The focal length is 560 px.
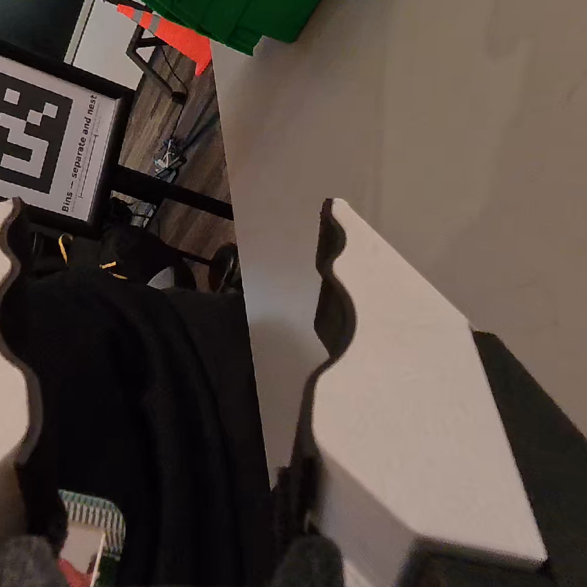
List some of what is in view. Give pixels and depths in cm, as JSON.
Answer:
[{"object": "framed marker sign", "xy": [7, 135], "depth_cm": 70.4}]

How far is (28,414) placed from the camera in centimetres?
7.0

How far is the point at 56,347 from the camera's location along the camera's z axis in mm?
307

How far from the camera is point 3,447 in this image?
0.214 feet

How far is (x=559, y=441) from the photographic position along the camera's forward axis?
83mm

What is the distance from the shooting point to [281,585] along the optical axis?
6.1cm

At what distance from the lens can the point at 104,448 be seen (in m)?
0.283
